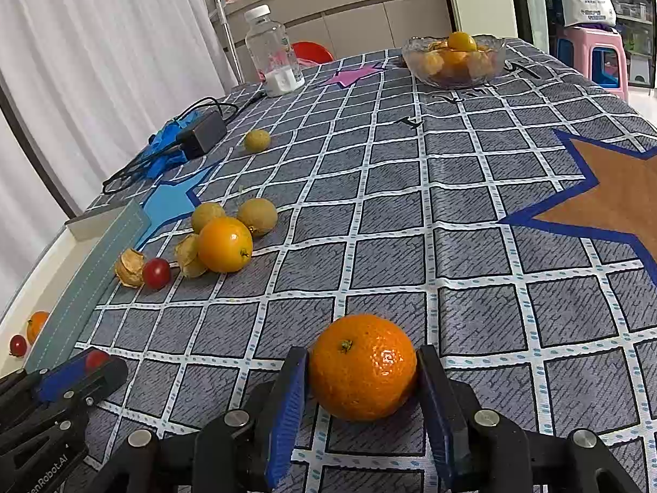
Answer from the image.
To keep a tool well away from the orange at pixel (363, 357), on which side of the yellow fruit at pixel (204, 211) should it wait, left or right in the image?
left
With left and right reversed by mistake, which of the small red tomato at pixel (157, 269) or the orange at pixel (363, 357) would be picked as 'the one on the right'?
the small red tomato
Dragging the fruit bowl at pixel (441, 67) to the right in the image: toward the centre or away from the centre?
away from the centre
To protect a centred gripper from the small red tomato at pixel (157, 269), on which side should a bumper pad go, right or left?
left
